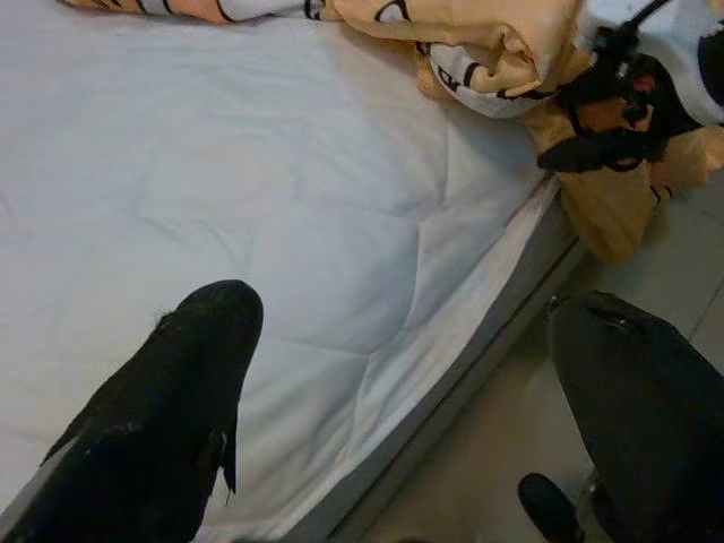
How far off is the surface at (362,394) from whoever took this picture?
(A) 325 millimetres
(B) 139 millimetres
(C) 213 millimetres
(A) 325 millimetres
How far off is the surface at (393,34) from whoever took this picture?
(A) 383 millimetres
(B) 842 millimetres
(A) 383 millimetres
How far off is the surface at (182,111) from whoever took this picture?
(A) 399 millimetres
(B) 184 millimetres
(A) 399 millimetres
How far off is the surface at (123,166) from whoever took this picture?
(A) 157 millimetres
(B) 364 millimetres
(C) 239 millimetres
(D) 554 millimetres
(B) 364 millimetres
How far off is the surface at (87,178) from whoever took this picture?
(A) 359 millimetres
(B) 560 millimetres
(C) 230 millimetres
(A) 359 millimetres
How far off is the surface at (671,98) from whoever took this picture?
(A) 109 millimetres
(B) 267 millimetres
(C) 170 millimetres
(B) 267 millimetres
